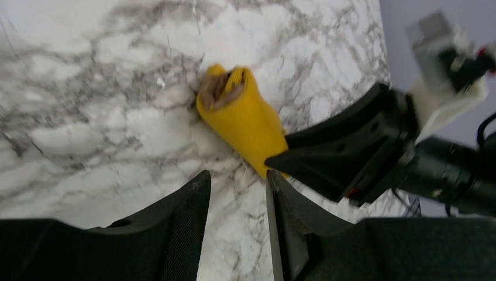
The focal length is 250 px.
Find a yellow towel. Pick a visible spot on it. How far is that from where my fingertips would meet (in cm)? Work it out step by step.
Where the fingertips would meet: pixel (237, 175), depth ≈ 14.9 cm
Yellow towel: pixel (245, 122), depth ≈ 21.1 cm
Ahead = object depth - fingertip depth = 21.1 - 14.9 = 6.2 cm
Right of the fingertips ≈ 0.3 cm
Down from the fingertips ≈ -3.6 cm
Straight-line distance = √(ahead² + right² + down²) = √(6.2² + 0.3² + (-3.6)²) = 7.2 cm
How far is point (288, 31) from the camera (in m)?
0.357
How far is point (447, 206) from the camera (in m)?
0.209
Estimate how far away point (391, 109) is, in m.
0.196
